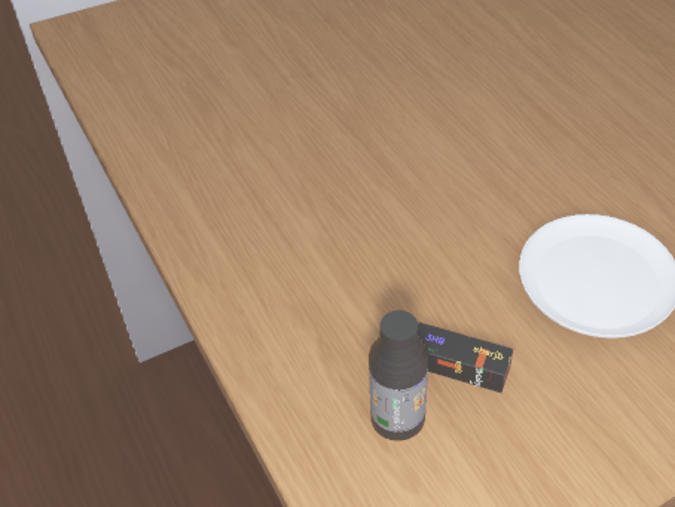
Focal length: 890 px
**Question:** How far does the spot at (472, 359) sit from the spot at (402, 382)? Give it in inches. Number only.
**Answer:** 4

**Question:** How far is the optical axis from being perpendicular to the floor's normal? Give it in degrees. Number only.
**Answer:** 48

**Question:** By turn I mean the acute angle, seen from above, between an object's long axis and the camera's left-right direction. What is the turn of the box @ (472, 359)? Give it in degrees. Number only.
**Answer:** 22

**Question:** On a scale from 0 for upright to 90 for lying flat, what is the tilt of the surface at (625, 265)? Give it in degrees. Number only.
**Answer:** 90

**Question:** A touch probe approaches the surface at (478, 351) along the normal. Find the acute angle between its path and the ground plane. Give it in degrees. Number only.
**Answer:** 90

